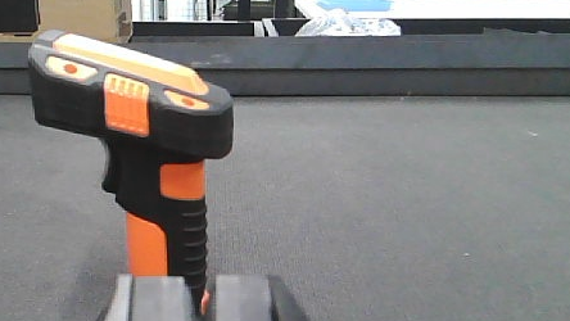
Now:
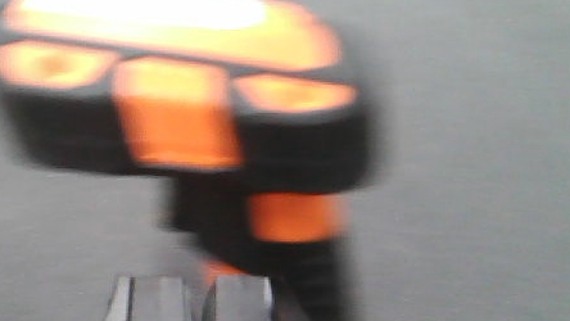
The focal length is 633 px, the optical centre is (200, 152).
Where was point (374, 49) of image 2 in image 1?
[267, 164]
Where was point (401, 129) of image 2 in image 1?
[274, 213]
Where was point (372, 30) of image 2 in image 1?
[269, 153]
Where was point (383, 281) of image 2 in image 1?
hidden
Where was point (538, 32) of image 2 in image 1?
[385, 168]
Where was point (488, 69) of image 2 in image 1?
[344, 185]
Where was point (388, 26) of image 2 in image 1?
[281, 151]
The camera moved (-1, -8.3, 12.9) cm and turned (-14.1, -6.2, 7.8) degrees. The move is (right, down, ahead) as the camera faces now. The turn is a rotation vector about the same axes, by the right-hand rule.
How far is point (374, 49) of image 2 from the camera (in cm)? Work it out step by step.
Match in image 1: (267, 164)
Lens distortion: small
With the camera's turn undone = (267, 164) rotated by (14.1, 6.2, -7.8) degrees = (331, -10)
Parallax in y = -10 - 49 = -59 px
Pixels from centre = -10 - 152 = -162 px
Depth = (focal length * move down - pixels from centre * move ahead) / parallax = (633 * (-8.3) - (-162) * 12.9) / (-59) = (-5253.9 - (-2089.8)) / (-59) = -3164.1 / (-59) = 53.6 cm
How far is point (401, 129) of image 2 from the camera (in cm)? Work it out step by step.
Match in image 1: (274, 213)
Lens distortion: small
With the camera's turn undone = (274, 213) rotated by (14.1, 6.2, -7.8) degrees = (343, 41)
Parallax in y = 41 - 129 = -88 px
Pixels from centre = 41 - 152 = -111 px
Depth = (focal length * move down - pixels from centre * move ahead) / parallax = (633 * (-8.3) - (-111) * 12.9) / (-88) = (-5253.9 - (-1431.9)) / (-88) = -3822 / (-88) = 43.4 cm
